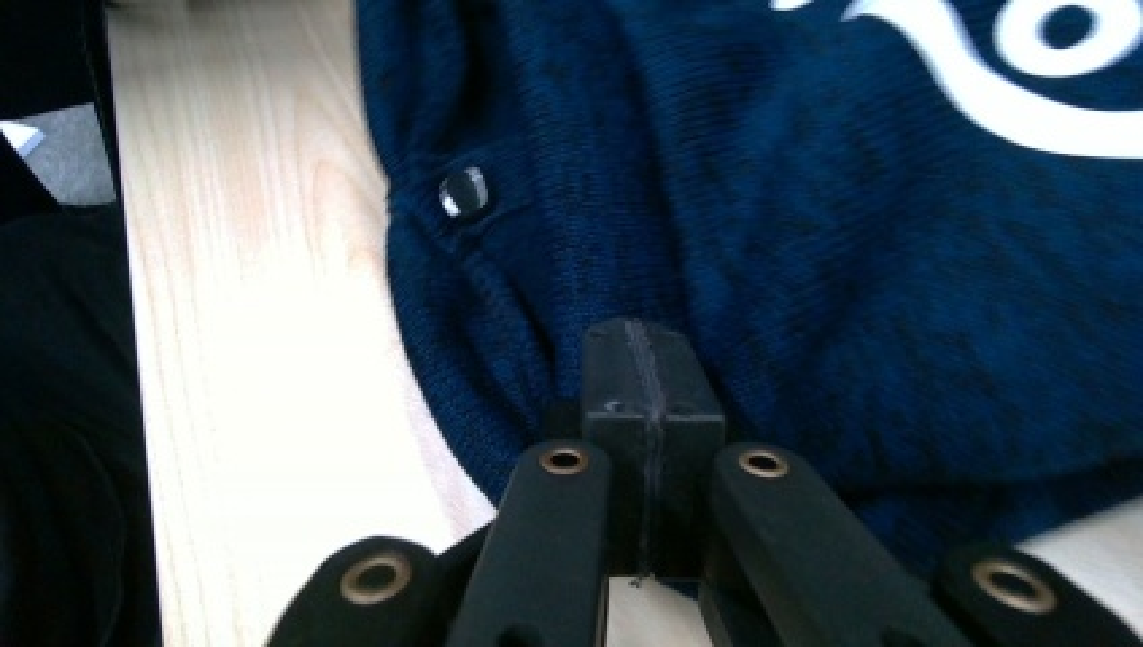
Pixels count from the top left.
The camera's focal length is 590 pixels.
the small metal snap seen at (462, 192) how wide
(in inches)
About 0.6 in, judging by the image.

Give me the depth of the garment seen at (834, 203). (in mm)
140 mm.

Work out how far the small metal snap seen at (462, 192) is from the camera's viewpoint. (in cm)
Its depth is about 16.8 cm.

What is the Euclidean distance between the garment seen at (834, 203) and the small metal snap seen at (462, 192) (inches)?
My estimate is 3.9 in.

